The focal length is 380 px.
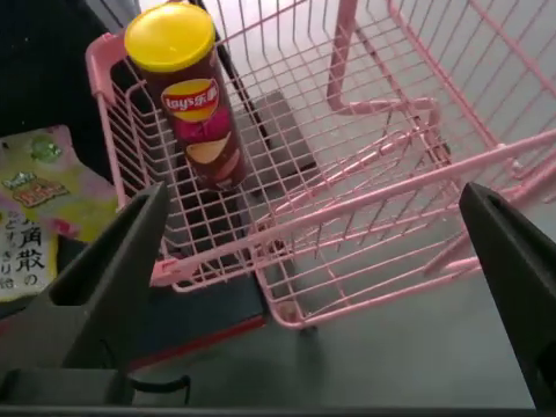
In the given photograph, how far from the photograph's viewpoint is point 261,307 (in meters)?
0.913

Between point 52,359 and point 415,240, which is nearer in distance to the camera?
point 52,359

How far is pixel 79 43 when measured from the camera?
559 millimetres

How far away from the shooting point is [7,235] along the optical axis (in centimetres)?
61.5

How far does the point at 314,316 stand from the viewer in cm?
94.8

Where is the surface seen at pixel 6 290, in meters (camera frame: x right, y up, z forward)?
(-0.411, -0.124, 0.588)

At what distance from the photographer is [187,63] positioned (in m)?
0.303

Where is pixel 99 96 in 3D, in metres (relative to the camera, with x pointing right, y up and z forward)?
(-0.194, 0.121, 0.418)

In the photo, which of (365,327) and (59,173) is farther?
(365,327)

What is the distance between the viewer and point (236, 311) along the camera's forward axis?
919mm

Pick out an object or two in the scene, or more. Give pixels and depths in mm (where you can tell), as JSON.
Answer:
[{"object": "can", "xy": [192, 99], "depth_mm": 335}, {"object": "basket wire", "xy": [401, 184]}]

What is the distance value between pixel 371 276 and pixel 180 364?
0.561 metres

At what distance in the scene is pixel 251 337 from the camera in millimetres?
1033

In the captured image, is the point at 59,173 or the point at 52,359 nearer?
the point at 52,359

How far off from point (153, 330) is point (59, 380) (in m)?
0.965

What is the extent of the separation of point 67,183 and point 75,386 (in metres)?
0.482

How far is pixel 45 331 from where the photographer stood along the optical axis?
7.0cm
